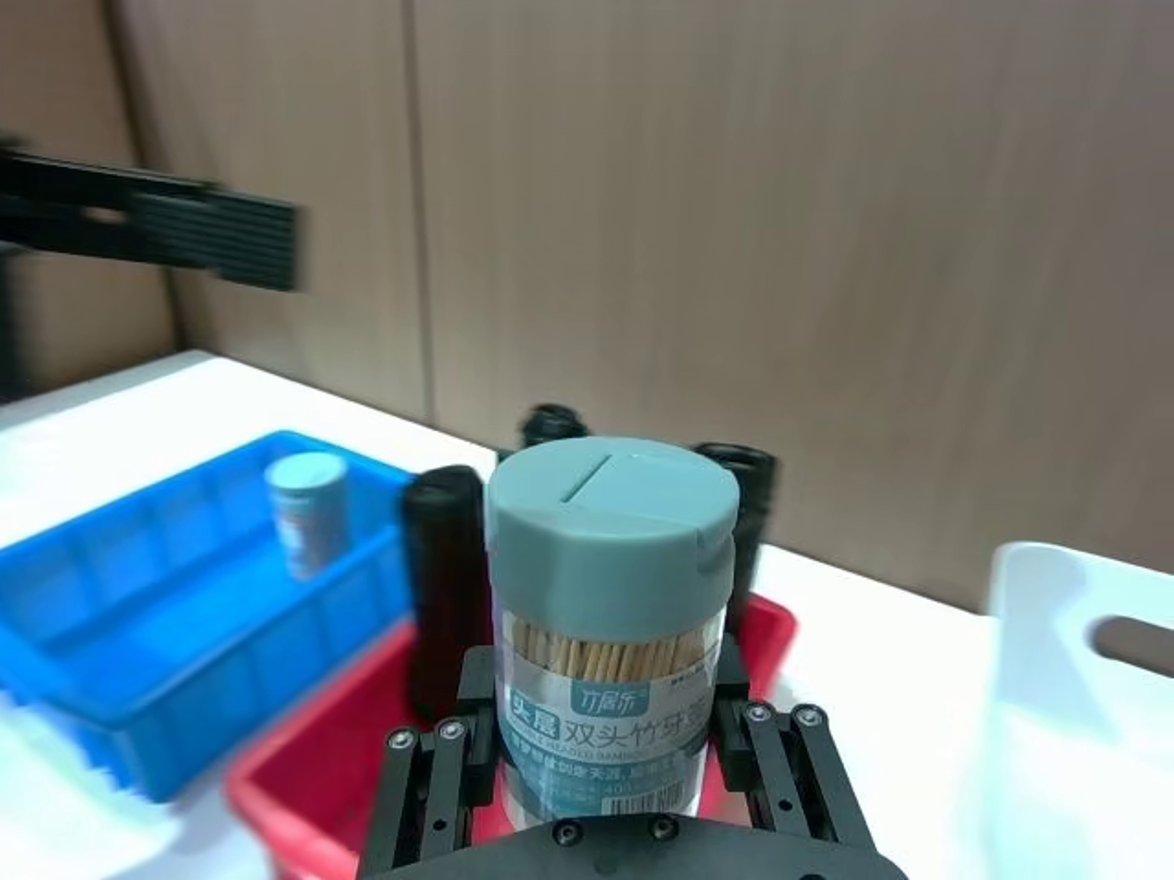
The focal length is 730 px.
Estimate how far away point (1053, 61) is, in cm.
37.1
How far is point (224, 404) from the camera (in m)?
0.74
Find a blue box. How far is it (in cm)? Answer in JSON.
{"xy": [160, 633], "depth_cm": 45.0}
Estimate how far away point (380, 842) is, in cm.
11.7
